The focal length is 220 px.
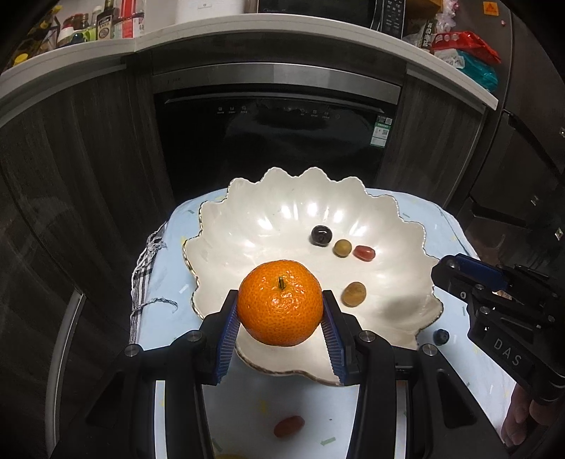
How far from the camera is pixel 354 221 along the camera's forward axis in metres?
0.31

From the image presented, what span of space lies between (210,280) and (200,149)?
1.385ft

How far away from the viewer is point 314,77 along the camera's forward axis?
0.36 m

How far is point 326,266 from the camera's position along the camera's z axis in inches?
10.56

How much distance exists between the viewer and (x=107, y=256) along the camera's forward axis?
35.1cm

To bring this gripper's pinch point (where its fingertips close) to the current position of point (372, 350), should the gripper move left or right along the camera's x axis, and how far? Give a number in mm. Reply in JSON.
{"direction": "right", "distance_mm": 35}

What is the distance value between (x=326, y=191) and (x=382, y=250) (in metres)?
0.12

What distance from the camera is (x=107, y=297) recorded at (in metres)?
0.34

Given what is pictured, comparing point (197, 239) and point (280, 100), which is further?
point (280, 100)

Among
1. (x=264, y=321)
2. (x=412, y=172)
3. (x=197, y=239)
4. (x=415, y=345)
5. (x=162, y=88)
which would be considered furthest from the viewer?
(x=412, y=172)

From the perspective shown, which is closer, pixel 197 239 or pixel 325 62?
pixel 197 239

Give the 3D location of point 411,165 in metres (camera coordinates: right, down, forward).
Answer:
(0.376, -0.214, 0.506)

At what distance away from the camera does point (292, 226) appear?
305mm

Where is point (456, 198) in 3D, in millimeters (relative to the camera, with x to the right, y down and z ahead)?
(609, -146, 548)

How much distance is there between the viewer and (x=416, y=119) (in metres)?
0.40

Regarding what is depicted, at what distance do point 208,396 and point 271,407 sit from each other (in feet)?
0.20

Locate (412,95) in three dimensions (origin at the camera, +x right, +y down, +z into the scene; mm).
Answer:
(321, -351, 358)

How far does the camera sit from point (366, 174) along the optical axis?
54.2 centimetres

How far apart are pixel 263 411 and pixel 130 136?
578mm

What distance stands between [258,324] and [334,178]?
1.759 feet

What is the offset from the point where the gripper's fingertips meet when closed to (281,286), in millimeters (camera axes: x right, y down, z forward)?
(1, -14, -35)

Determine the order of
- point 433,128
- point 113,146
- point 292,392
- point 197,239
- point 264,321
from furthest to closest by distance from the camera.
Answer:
point 433,128 > point 113,146 > point 197,239 > point 292,392 > point 264,321

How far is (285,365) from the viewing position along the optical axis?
5.73 inches

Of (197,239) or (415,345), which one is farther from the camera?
(197,239)

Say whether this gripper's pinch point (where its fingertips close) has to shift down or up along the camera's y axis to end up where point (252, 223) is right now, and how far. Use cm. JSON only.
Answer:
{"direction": "up", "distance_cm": 5.8}

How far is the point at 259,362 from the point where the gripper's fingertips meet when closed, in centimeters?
5.2
